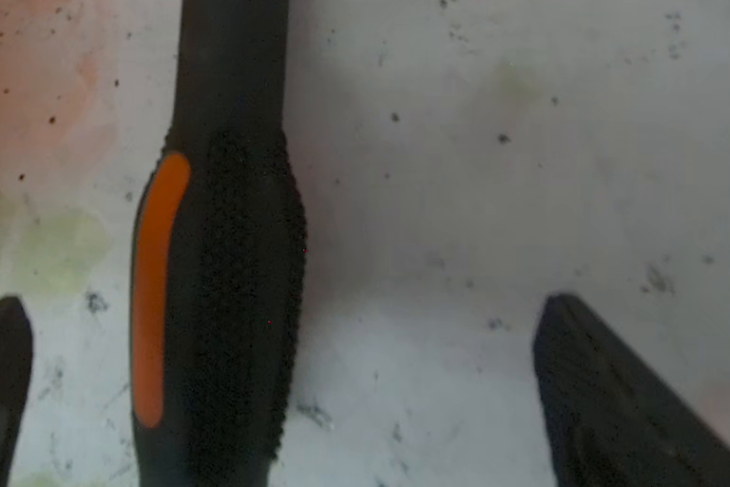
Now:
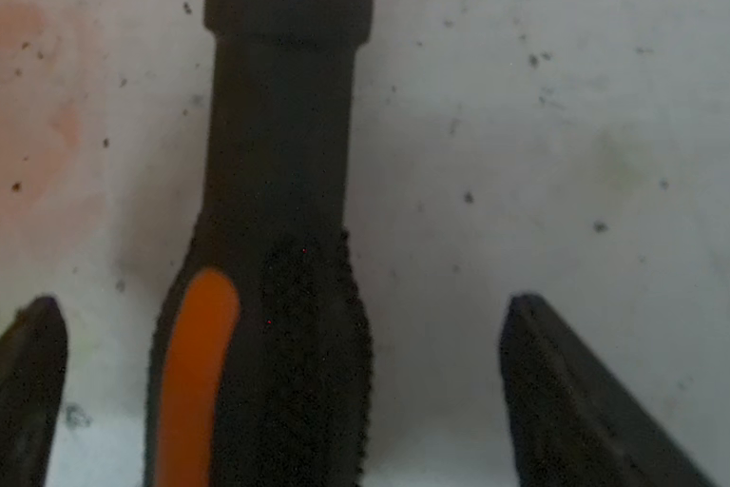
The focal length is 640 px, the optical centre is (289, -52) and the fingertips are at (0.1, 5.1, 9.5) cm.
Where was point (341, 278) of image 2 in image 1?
[275, 164]
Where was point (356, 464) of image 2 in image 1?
[290, 319]
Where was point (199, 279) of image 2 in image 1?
[163, 165]
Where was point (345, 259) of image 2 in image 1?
[282, 153]
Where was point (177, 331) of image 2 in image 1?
[147, 209]
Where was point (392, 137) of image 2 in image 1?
[332, 70]
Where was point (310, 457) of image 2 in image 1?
[238, 307]
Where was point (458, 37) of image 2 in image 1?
out of view
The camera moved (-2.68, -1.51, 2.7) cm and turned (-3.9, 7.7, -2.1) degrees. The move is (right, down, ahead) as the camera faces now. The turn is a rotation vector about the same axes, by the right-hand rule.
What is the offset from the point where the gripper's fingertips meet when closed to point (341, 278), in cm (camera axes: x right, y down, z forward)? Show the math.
In image 1: (275, 164)
Lens distortion: small
Corrected for the turn = (275, 164) rotated by (3.9, -7.7, 2.1) degrees = (182, 117)
Disparity in y = 117 - 278 = -161 px
Pixels from centre = 117 - (-52) = 169 px
Depth = (focal length * move down - pixels from centre * move ahead) / disparity = (640 * (-1.51) - 169 * 2.7) / (-161) = (-966.4 - 456.3) / (-161) = -1422.7 / (-161) = 8.8 cm
Right of the camera ≈ 0.7 cm
Down from the camera ≈ 4.2 cm
From the fingertips = (right, down, depth) - fingertips = (0.7, 4.2, 8.8) - (0.1, 5.1, 9.5) = (0.6, -0.9, -0.7) cm
Would the fingertips close on that exact spot? maybe
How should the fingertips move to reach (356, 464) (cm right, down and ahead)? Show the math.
In image 1: (290, 319)
Lens distortion: small
Corrected for the turn = (290, 319) rotated by (3.9, -7.7, 2.1) degrees = (192, 264)
Disparity in y = 264 - 464 = -200 px
Pixels from centre = 264 - (-52) = 316 px
Depth = (focal length * move down - pixels from centre * move ahead) / disparity = (640 * (-1.51) - 316 * 2.7) / (-200) = (-966.4 - 853.2) / (-200) = -1819.6 / (-200) = 9.1 cm
Right of the camera ≈ 1.0 cm
Down from the camera ≈ 6.8 cm
From the fingertips = (right, down, depth) - fingertips = (1.0, 6.8, 9.1) - (0.1, 5.1, 9.5) = (0.9, 1.7, -0.4) cm
Would the fingertips close on that exact spot? maybe
